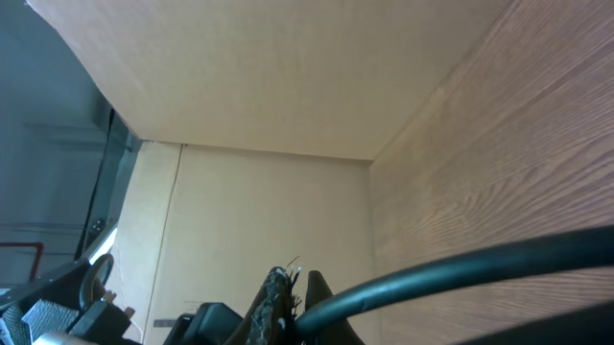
[INFO] pixel <460, 327> vs pixel <433, 116> farther: pixel <433, 116>
[INFO] pixel <160, 327> range from camera (centimeters): 87
[INFO] pixel <271, 207> distance from viewpoint (centimeters): 103
[INFO] pixel <572, 49> depth (from camera) (centimeters): 38
[INFO] spatial distance pixel <271, 207> to pixel <407, 134> (centimeters): 49
[INFO] true distance pixel <572, 49> to pixel <98, 133> (centimeters): 407
